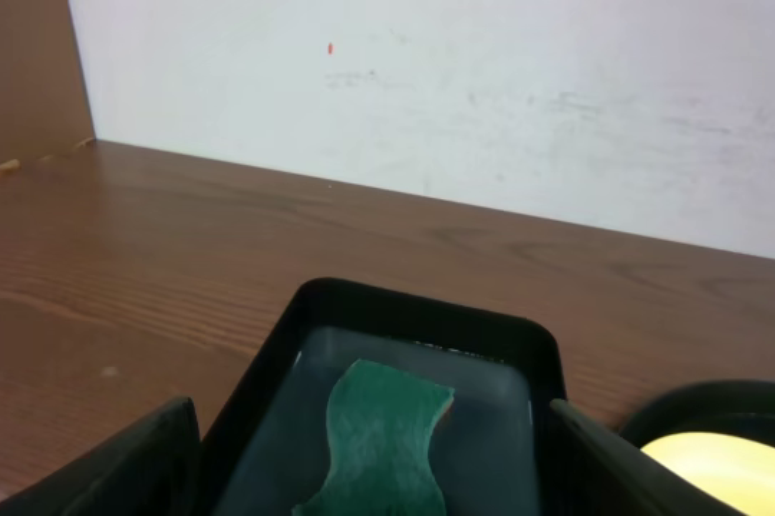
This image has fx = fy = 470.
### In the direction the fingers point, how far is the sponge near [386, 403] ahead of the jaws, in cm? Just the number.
13.5

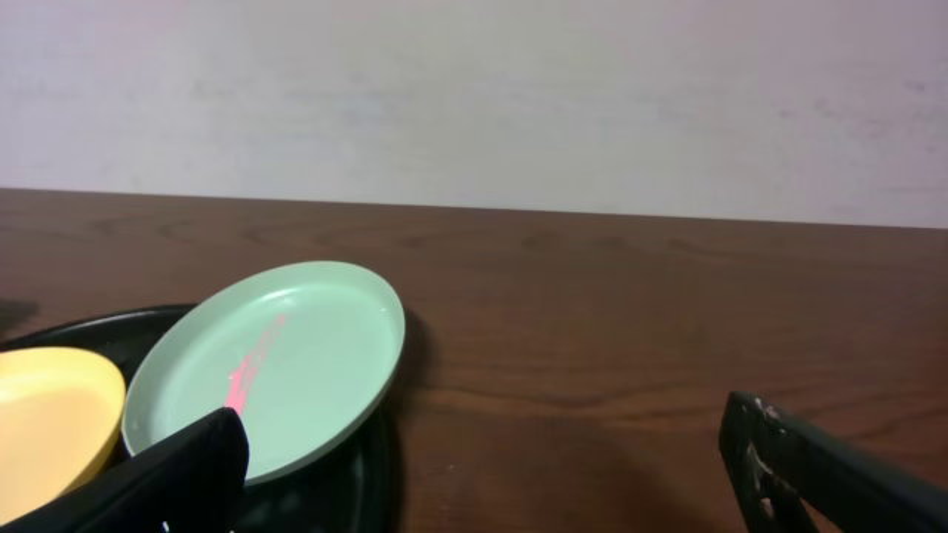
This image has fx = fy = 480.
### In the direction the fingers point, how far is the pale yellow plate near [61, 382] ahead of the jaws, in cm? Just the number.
19.6

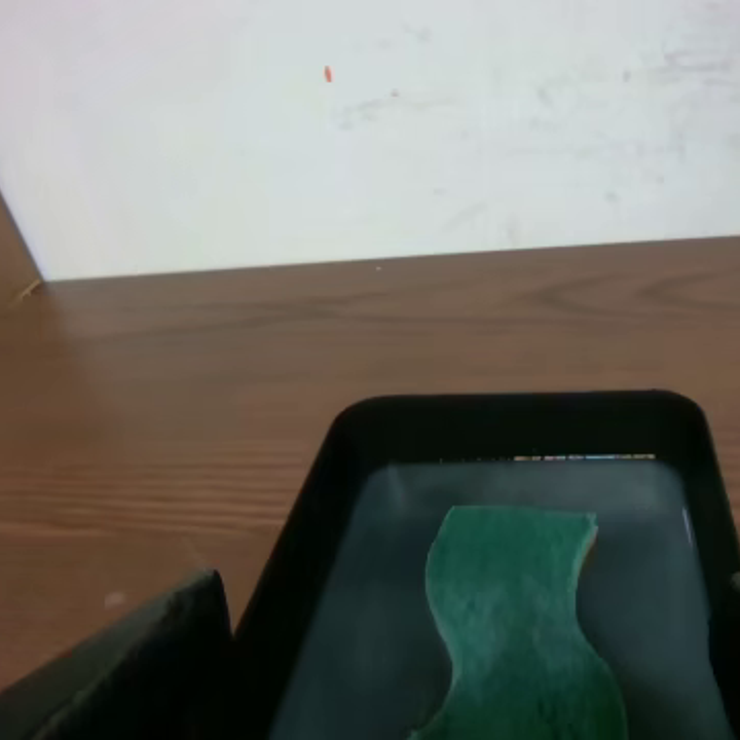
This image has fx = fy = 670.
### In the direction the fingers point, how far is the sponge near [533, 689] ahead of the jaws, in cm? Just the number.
8.1

